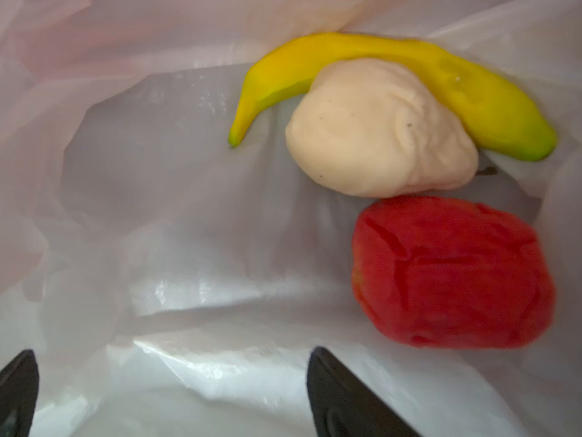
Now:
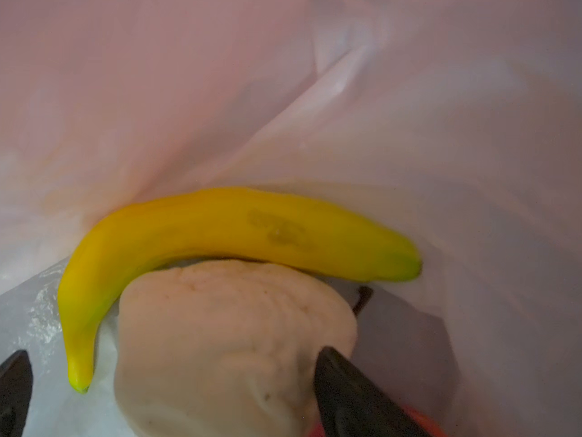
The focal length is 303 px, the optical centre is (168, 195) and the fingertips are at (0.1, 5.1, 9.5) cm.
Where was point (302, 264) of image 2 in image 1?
[463, 112]
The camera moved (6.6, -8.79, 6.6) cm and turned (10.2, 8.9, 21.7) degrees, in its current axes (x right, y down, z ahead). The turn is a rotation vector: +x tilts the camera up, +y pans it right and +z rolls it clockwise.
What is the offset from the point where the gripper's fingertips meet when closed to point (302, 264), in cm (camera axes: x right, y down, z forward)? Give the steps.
In image 1: (463, 112)
Lens distortion: small
With the camera's turn undone = (463, 112) rotated by (-10.2, -8.9, -21.7) degrees = (339, 95)
Parallax in y = 95 - 264 = -169 px
Pixels from centre = 95 - 195 = -100 px
Depth = (focal length × move down - pixels from centre × move ahead) / parallax = (303 × (-8.79) - (-100) × 6.6) / (-169) = (-2663.37 - (-660)) / (-169) = -2003.37 / (-169) = 11.9 cm
Right of the camera ≈ 5.2 cm
Down from the camera ≈ 2.5 cm
From the fingertips = (right, down, depth) - fingertips = (5.2, 2.5, 11.9) - (0.1, 5.1, 9.5) = (5.1, -2.6, 2.4) cm
Would closing now pinch that exact spot? no
